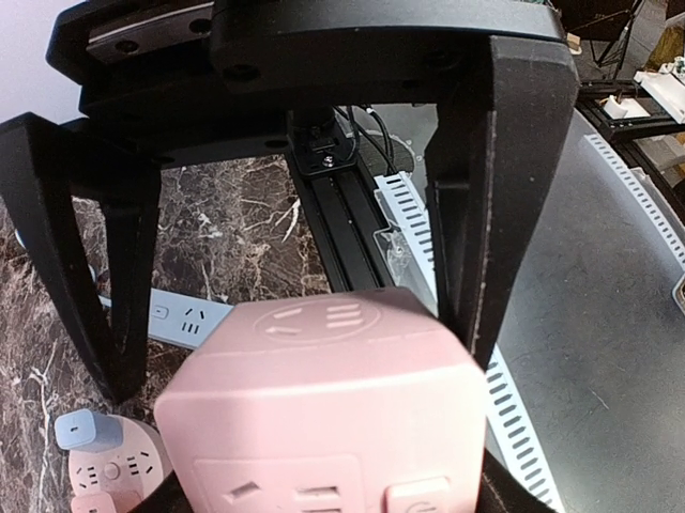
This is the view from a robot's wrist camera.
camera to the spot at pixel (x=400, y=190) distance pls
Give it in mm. In camera coordinates, the spot at pixel (x=400, y=190) has a depth of 406 millimetres.
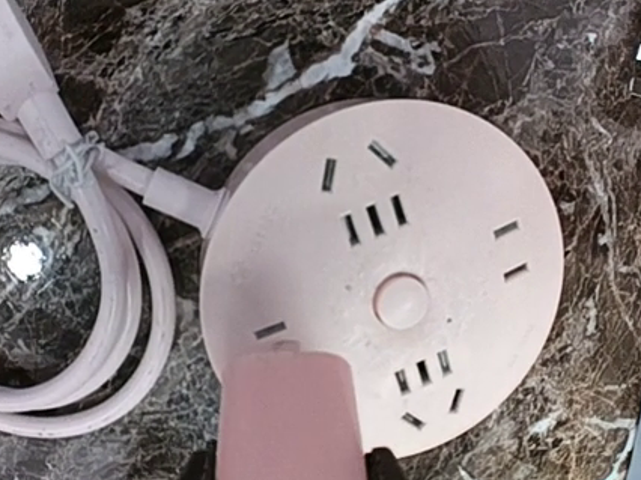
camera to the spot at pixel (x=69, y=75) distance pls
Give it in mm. In camera coordinates, the spot at pixel (x=69, y=75) has a depth of 127 millimetres.
